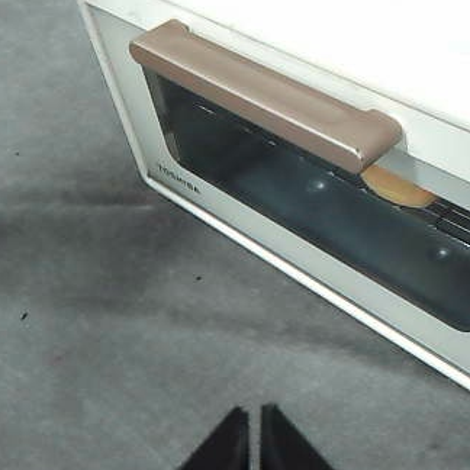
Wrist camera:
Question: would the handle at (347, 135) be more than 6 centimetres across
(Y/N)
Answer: N

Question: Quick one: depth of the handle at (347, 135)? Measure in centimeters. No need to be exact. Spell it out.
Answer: Twenty-five centimetres

